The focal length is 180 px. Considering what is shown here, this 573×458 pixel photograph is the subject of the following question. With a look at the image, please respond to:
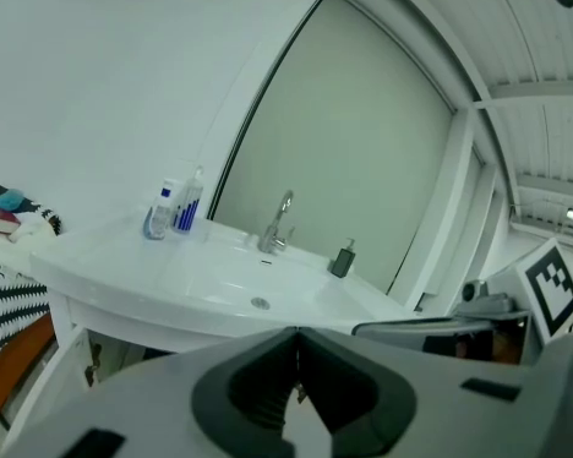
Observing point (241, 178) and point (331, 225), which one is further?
point (331, 225)

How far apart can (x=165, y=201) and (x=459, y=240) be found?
8.747 ft

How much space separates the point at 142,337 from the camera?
0.801 feet

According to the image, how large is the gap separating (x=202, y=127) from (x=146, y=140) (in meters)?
0.212

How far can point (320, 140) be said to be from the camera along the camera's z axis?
92.6 centimetres

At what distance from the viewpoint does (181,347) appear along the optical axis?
0.270 m

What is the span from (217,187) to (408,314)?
0.955 m

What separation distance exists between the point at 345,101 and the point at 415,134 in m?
0.653

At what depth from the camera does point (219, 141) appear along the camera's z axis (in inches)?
25.18

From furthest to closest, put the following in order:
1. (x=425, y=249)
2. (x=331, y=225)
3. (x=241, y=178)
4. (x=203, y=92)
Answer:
(x=425, y=249) > (x=331, y=225) > (x=241, y=178) > (x=203, y=92)

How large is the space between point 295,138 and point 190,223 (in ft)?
2.116

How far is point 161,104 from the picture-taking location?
1.767 feet

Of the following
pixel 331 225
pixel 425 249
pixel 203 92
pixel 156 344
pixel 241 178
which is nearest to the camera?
pixel 156 344

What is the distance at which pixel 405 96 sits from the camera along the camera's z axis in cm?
101.9

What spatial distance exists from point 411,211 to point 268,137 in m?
1.188

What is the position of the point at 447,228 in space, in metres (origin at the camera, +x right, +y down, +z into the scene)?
(1.342, -0.019, 1.236)

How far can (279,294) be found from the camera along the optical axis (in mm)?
670

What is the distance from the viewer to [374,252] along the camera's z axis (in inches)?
48.86

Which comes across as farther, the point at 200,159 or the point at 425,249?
the point at 425,249

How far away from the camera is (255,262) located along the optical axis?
0.652 m

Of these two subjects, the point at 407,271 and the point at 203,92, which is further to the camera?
the point at 407,271

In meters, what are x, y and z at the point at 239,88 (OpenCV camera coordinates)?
(-0.185, -0.538, 0.611)

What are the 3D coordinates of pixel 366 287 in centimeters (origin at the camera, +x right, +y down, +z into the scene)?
(35.6, 25.9, 75.6)
